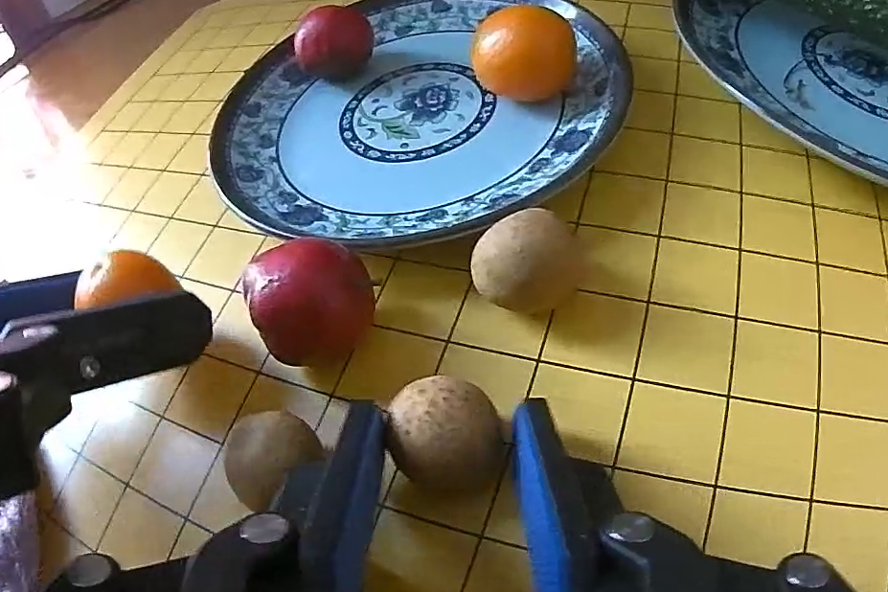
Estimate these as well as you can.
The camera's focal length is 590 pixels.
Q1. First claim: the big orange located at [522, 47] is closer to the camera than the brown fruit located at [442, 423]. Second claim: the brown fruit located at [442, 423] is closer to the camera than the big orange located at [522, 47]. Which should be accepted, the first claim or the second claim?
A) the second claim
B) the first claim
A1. A

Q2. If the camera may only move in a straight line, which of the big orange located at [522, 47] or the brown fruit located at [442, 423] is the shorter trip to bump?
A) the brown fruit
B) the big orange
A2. A

